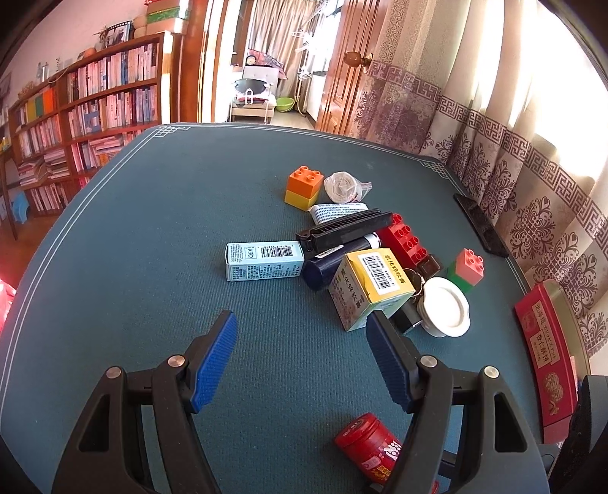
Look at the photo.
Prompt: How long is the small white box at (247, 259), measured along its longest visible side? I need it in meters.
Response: Approx. 0.064 m

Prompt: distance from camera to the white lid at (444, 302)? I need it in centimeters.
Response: Approx. 19.7 cm

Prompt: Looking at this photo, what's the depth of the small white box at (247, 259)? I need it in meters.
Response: Approx. 0.185 m

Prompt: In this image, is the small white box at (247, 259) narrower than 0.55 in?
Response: No

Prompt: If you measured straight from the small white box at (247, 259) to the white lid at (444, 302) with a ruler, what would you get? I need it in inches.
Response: Approx. 7.5 in

